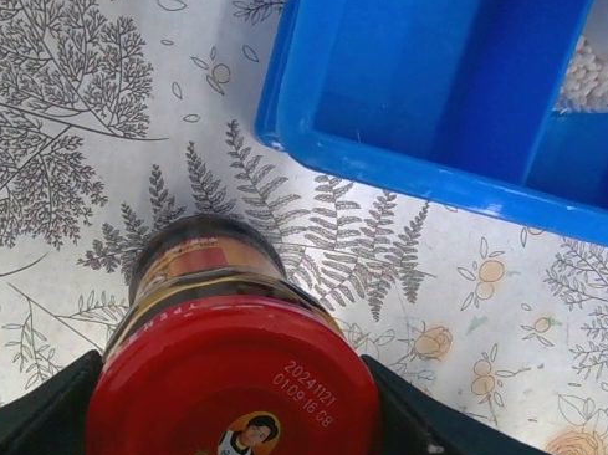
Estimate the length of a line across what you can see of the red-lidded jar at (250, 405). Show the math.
True size ≈ 6.3 cm
Edge pixels: (105, 356), (377, 449)
Size in pixels = √((377 − 105)² + (449 − 356)²) = 287 px
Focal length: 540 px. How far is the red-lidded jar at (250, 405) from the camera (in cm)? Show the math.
Distance from the camera = focal length × true size ÷ size in pixels = 540 × 6.3 ÷ 287 = 11.9 cm
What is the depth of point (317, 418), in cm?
11.5
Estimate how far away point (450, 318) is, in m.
0.262
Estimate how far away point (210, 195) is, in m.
0.232
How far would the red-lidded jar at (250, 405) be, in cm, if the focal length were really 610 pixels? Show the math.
Distance from the camera = focal length × true size ÷ size in pixels = 610 × 6.3 ÷ 287 = 13.4 cm
